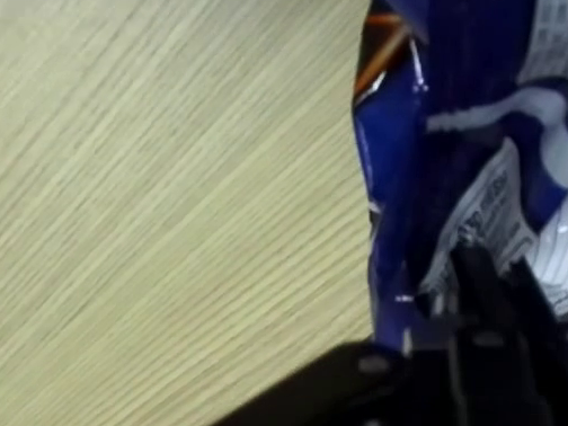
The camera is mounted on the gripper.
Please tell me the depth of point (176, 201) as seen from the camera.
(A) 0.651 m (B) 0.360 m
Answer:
B
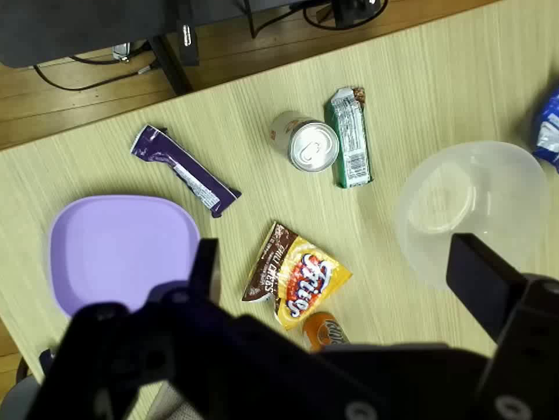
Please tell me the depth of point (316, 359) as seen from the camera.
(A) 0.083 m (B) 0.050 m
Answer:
A
